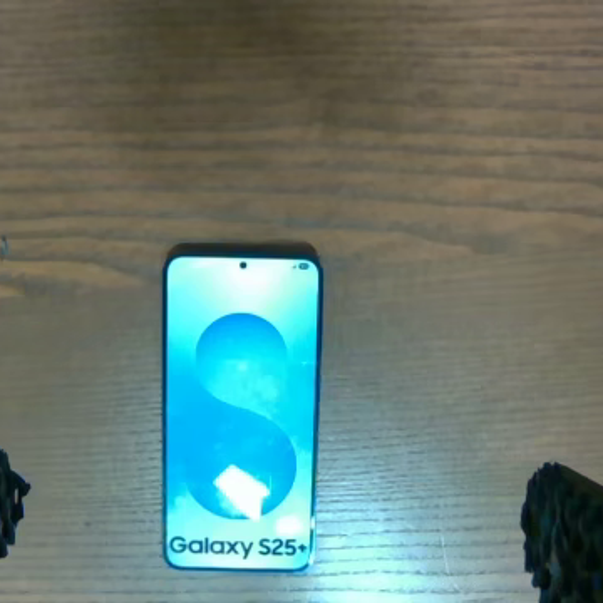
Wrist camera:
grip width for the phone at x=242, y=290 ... 7.4 cm
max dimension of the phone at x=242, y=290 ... 16.0 cm
